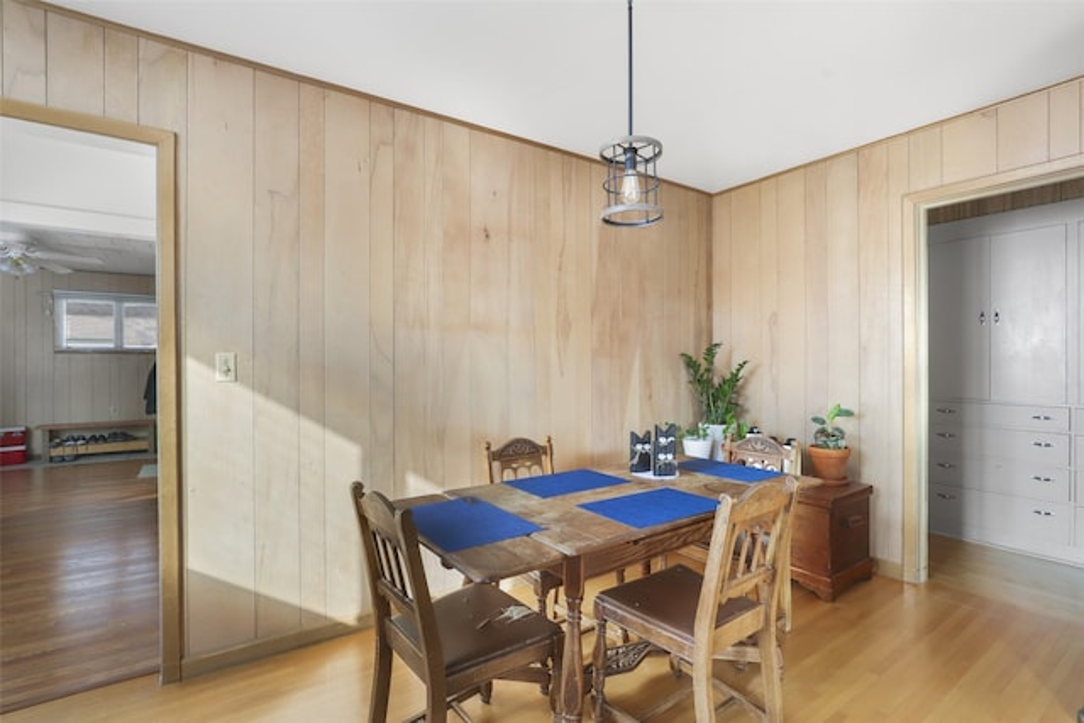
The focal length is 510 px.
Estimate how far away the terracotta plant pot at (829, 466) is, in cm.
303.5
